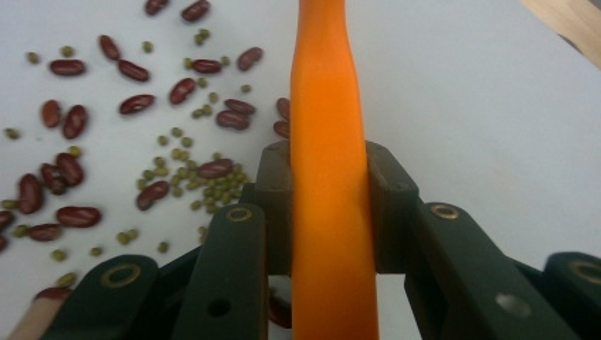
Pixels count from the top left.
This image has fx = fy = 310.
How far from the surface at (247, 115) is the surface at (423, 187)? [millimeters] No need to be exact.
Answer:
Just about 101 millimetres.
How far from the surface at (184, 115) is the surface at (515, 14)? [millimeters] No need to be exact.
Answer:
Just about 243 millimetres.
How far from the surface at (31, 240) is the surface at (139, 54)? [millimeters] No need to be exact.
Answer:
Just about 96 millimetres.
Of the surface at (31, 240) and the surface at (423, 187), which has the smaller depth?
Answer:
I'd say the surface at (31, 240).
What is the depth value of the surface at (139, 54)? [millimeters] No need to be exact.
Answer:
Somewhere near 155 millimetres.
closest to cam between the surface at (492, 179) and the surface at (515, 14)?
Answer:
The surface at (492, 179) is closer.
